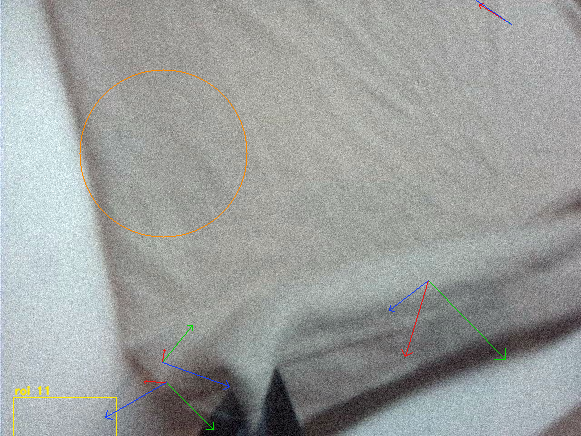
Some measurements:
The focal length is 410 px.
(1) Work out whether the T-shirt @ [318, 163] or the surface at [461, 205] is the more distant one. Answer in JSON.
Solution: {"result": "surface at [461, 205]"}
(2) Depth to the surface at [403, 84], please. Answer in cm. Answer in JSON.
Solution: {"result_cm": 28.9}
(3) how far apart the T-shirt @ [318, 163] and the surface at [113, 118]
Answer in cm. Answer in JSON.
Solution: {"result_cm": 11.0}
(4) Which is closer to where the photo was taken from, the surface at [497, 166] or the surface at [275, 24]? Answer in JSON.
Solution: {"result": "surface at [275, 24]"}
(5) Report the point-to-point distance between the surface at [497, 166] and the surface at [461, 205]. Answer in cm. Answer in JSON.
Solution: {"result_cm": 5.7}
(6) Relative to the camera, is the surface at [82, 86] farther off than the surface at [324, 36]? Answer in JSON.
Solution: {"result": false}
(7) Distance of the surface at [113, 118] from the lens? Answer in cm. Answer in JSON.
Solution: {"result_cm": 19.1}
